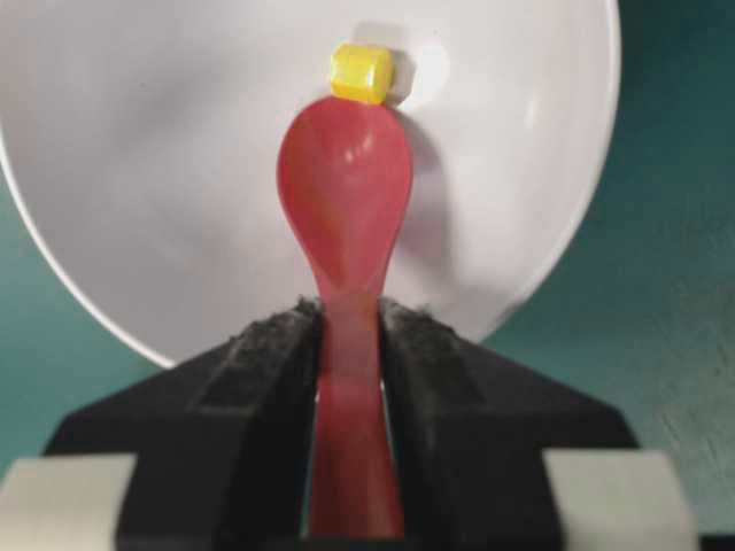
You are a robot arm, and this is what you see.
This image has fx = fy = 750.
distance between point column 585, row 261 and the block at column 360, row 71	9.1 cm
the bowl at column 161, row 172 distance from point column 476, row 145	9.0 cm
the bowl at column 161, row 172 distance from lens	21.6 cm
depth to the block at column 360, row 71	20.1 cm
